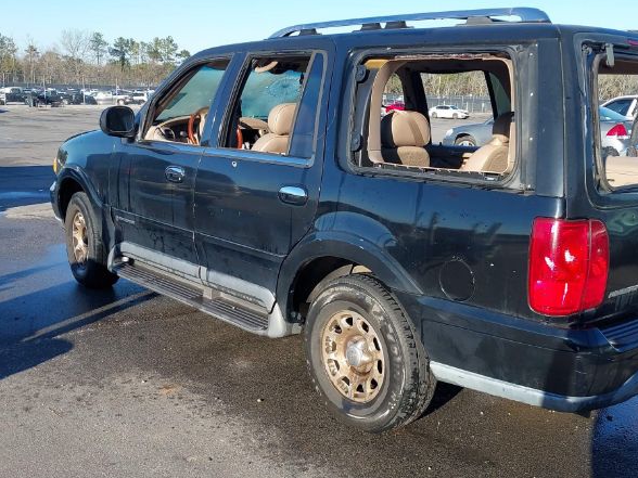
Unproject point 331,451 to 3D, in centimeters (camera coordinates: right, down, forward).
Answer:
(6, 107, 354)

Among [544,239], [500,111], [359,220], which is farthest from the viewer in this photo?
[500,111]

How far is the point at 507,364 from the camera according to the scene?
2.97m

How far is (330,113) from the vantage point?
3827 mm

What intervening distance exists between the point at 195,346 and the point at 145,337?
1.33 ft

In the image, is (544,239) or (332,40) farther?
(332,40)

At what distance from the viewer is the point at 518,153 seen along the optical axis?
9.67 ft

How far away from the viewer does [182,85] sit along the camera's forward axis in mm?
5254

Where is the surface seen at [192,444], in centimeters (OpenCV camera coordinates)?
(-64, 104, 359)

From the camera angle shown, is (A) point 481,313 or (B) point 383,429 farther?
(B) point 383,429

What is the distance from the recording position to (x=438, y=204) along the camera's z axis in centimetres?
316

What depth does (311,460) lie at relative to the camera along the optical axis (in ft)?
11.3

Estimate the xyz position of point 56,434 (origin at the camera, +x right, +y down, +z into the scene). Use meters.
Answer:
(-1.34, 1.00, 3.70)

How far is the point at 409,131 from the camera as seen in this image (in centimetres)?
417

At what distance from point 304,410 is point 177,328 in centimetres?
165

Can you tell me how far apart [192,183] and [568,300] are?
264cm

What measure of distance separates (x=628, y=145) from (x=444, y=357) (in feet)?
7.18

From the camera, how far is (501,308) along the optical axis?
296cm

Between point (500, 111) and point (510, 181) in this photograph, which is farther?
point (500, 111)

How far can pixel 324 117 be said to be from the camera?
12.6ft

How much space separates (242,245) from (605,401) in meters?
2.26

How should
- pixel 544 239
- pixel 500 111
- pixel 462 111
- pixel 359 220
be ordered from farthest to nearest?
pixel 462 111
pixel 500 111
pixel 359 220
pixel 544 239

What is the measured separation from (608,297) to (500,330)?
49 cm
